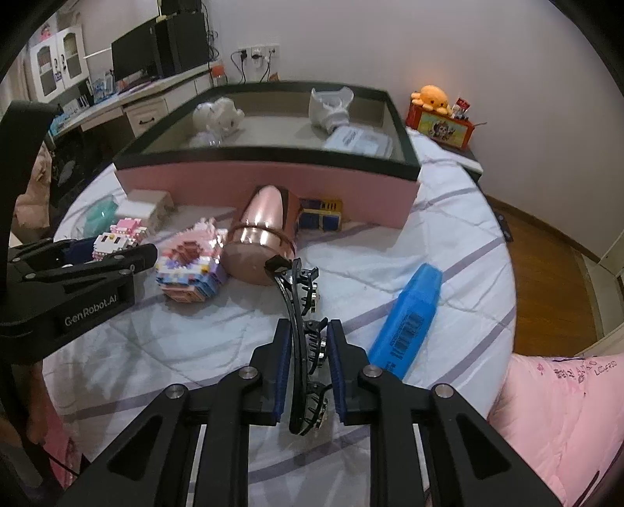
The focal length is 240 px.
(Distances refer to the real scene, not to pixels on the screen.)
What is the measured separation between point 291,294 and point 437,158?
26.5 cm

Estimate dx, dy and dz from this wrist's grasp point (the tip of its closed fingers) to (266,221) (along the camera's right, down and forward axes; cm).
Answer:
(-2.5, -6.3, 0.6)

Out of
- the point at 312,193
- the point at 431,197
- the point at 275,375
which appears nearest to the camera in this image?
the point at 275,375

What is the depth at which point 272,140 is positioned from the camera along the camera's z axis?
0.853ft

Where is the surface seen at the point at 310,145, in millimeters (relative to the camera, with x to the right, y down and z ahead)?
(3, -141, 252)

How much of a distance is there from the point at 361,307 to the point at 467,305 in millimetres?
81

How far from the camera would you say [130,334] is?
0.128 meters

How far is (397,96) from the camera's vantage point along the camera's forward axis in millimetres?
1000

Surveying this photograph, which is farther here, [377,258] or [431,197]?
[431,197]

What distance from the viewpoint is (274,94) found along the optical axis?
0.298 meters

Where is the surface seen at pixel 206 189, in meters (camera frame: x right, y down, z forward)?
(-0.086, -0.066, 0.184)

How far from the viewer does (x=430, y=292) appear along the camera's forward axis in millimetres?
134

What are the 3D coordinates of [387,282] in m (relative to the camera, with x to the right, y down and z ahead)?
(0.053, 0.010, 0.154)

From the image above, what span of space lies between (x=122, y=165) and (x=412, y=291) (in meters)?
0.273

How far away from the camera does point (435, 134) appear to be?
937 millimetres

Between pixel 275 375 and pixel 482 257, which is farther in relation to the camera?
pixel 482 257

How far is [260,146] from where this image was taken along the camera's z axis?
148mm

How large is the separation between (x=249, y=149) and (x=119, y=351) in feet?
0.553

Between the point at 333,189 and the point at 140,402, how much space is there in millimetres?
195

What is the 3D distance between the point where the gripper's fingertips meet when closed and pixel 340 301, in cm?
3.0

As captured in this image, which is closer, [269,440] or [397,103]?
[269,440]

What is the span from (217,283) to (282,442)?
0.102 metres

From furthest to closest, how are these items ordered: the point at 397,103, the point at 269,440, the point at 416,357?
the point at 397,103 → the point at 416,357 → the point at 269,440

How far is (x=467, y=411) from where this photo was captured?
0.050 meters

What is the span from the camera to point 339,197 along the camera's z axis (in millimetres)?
172

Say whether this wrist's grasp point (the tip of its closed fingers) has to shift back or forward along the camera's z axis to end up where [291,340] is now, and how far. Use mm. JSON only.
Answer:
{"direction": "back", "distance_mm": 23}

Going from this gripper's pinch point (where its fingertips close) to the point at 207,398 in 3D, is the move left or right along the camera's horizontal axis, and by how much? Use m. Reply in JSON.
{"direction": "left", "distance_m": 0.033}
